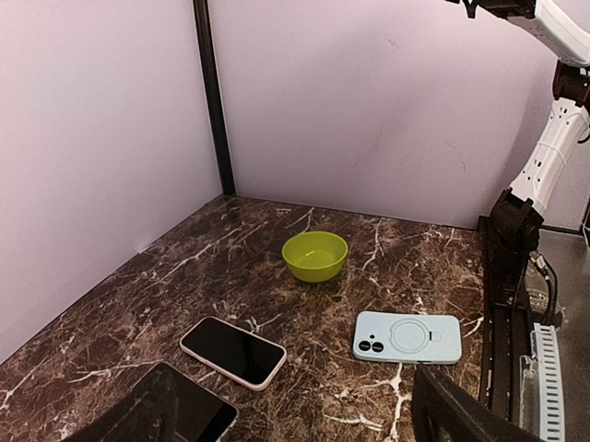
Measured left/right from the fingertips, the pale blue case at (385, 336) sits 129 mm right.
In the gripper's forward direction, the gap from the tips to the pale blue case measures 239 mm.
